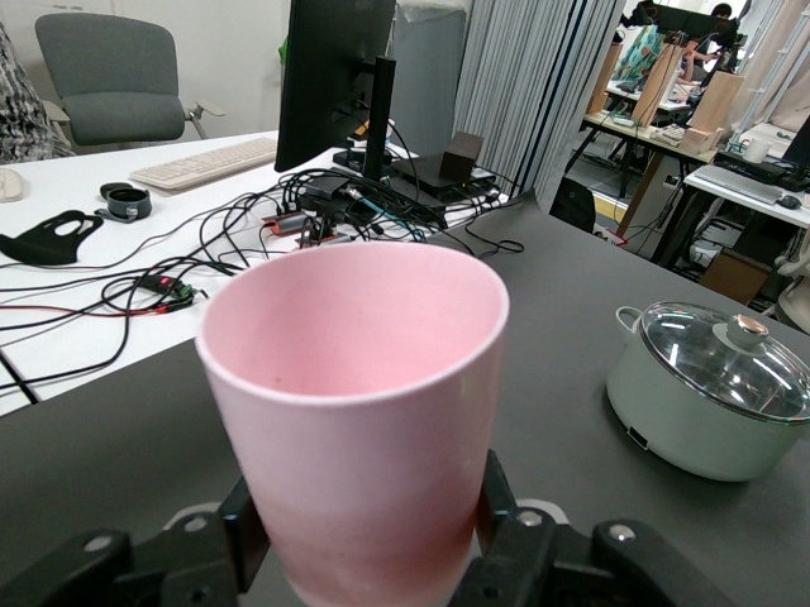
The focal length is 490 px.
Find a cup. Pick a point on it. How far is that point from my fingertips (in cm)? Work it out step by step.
Where the fingertips would meet: at (378, 494), depth ~ 16.4 cm
Cup: at (349, 357), depth ~ 15.1 cm
Ahead = object depth - fingertip depth = 15.1 - 16.4 = -1.3 cm
Right of the fingertips ~ -0.8 cm
Down from the fingertips ~ -4.7 cm
Total distance = sqrt(ahead**2 + right**2 + down**2) = sqrt((-1.3)**2 + (-0.8)**2 + (-4.7)**2) = 4.9 cm
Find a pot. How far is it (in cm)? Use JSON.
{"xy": [706, 391], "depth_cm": 58.5}
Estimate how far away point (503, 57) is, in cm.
231.0
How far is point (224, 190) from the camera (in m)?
1.089
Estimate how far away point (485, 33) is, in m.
2.333
